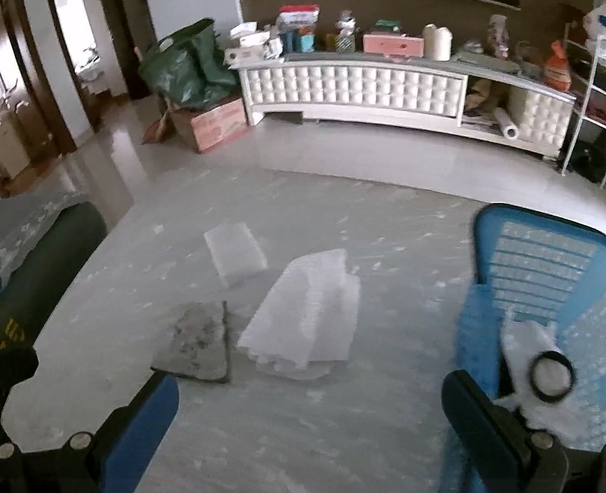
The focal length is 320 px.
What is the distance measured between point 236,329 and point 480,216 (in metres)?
0.254

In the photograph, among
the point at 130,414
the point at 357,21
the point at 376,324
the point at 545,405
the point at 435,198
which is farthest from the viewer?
the point at 357,21

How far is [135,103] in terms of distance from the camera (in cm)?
274.0

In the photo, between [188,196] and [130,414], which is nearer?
[130,414]

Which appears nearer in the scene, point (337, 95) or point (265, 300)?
point (265, 300)

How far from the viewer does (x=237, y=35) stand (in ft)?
4.166

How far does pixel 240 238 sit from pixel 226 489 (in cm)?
27.9

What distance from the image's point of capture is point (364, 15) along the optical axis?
1.296 metres

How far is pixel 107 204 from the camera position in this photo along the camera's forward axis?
1.391 metres

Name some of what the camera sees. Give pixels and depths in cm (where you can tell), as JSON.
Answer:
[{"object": "white TV cabinet", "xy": [361, 87], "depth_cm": 135.2}, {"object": "black ring", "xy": [540, 374]}, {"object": "cardboard box", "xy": [217, 125], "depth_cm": 149.7}, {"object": "green bag", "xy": [186, 66], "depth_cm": 126.2}]

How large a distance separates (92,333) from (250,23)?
158.2cm

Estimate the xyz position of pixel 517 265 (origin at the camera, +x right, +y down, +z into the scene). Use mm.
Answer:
(197, 13, 242)

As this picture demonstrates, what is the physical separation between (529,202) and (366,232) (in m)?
1.079

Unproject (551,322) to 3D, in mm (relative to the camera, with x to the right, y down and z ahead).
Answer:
(271, 74, 257)

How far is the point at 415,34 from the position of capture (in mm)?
1151

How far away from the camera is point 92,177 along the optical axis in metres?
1.689

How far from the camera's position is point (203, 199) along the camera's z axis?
489 millimetres

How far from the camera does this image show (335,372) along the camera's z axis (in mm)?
271
